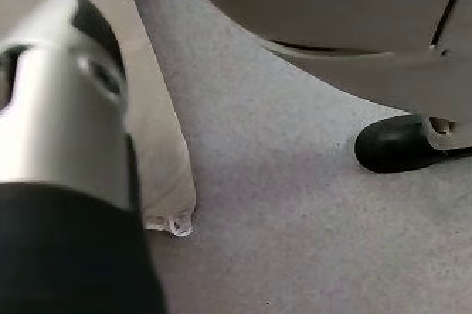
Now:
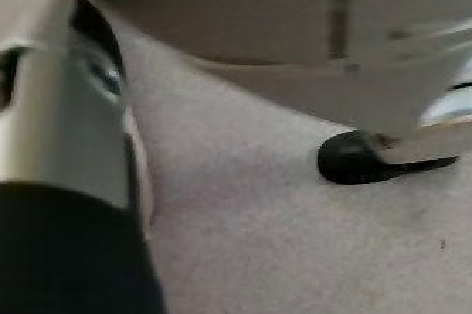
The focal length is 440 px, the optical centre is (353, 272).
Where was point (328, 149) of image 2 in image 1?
[366, 137]
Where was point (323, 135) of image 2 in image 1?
[363, 123]
